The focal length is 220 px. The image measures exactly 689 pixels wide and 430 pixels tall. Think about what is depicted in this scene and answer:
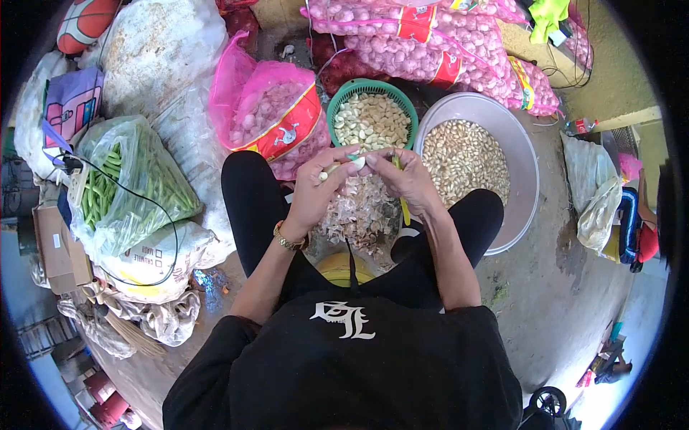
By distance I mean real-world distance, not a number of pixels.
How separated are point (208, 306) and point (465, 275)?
106.7 centimetres

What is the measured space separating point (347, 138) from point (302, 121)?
245 millimetres

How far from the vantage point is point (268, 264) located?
31.4 centimetres

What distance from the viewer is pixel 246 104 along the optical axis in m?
0.536

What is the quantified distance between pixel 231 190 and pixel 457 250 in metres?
0.421

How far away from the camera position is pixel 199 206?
1.643ft

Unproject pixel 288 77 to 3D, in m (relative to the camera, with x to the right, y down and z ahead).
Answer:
(-0.136, -0.388, 0.527)

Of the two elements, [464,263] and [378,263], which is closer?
[464,263]

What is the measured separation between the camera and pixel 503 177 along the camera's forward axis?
2.489 feet

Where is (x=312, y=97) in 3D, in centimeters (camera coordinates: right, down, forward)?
(-6.1, -30.8, 51.8)

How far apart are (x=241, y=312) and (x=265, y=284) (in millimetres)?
70

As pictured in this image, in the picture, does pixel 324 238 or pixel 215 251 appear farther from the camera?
pixel 324 238

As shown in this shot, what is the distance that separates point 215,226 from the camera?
0.577 m

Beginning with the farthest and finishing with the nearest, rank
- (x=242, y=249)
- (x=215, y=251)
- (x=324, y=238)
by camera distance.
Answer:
(x=324, y=238) > (x=215, y=251) > (x=242, y=249)

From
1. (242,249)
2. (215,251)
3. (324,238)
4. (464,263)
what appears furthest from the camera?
(324,238)

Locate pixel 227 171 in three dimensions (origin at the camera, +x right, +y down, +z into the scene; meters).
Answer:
(-0.213, -0.086, 0.392)

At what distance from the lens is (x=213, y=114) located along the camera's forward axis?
0.470 m

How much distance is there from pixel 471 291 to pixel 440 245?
105 mm

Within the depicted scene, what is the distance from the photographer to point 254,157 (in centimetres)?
42.3

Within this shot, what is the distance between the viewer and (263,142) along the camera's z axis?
1.762 ft

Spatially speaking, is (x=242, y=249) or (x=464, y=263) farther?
(x=242, y=249)

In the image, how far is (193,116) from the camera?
16.56 inches

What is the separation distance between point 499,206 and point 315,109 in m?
0.503
